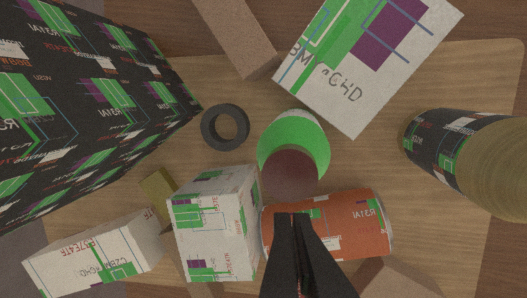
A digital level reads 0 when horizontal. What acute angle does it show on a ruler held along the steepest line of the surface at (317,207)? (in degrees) 67°
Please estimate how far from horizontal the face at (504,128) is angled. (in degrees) 90°
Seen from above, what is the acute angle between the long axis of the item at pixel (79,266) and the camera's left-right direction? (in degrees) 23°
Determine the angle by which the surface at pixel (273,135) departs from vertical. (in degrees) 24°
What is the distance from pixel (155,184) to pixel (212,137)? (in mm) 99 millimeters
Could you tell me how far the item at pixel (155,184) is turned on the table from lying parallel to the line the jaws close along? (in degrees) 56°
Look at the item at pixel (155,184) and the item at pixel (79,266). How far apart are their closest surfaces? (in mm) 17 millimeters
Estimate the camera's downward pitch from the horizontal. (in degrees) 74°
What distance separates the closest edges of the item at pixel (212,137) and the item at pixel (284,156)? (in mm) 26 millimeters
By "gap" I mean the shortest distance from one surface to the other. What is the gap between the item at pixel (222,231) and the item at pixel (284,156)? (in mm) 33 millimeters
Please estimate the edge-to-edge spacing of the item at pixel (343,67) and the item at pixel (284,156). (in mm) 5 millimeters
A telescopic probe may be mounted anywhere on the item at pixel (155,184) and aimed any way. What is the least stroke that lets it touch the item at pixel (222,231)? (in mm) 27 millimeters
